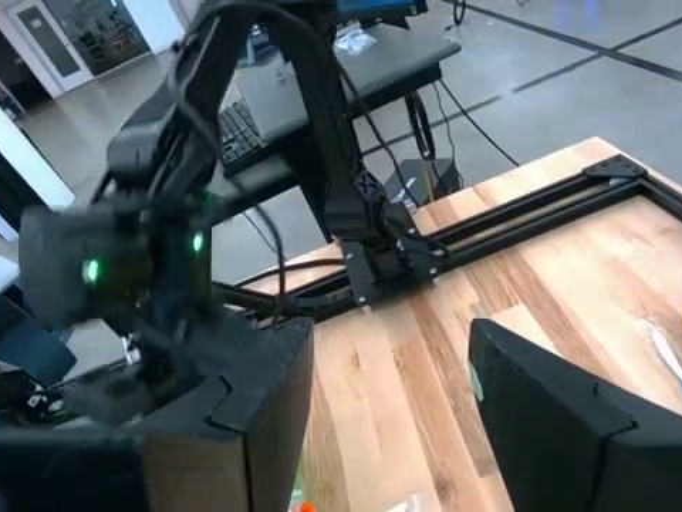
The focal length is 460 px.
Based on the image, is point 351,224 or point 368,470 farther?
point 351,224

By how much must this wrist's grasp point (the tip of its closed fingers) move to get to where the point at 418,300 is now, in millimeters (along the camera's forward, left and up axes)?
(533, -96, -43)

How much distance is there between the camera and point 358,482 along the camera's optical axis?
0.475m

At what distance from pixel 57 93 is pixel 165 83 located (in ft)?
20.047

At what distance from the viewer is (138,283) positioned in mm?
323

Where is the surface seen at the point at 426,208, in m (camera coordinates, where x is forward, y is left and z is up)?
(0.799, -0.149, 0.082)

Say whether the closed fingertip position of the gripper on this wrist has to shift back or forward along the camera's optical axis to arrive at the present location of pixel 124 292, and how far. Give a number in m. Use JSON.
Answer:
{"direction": "forward", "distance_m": 0.204}

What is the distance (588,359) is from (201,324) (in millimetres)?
396

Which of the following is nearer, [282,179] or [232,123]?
[282,179]

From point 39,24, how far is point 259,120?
5413mm

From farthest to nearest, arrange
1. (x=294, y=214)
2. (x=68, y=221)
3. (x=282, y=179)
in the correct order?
(x=294, y=214), (x=282, y=179), (x=68, y=221)

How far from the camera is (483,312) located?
1.917 ft

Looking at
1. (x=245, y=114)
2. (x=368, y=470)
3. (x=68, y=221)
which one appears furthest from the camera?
(x=245, y=114)

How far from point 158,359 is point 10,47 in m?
6.198

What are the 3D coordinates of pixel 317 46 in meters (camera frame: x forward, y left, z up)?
(0.478, 0.024, 0.217)

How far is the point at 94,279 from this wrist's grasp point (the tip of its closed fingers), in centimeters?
24.6

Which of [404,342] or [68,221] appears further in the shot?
[404,342]

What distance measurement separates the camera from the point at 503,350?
0.281 ft

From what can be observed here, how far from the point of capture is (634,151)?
2098 millimetres

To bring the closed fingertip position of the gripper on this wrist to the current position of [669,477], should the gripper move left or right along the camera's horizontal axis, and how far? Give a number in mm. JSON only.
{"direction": "right", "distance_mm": 22}

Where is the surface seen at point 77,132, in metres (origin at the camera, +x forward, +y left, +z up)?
(4.882, 2.772, 1.293)

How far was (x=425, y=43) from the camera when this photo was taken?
1041mm

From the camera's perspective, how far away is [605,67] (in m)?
2.799

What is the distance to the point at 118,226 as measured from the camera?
0.315 m

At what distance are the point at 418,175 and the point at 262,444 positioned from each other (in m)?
1.926

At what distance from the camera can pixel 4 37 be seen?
4941 millimetres

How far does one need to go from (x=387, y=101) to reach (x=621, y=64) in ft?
8.257
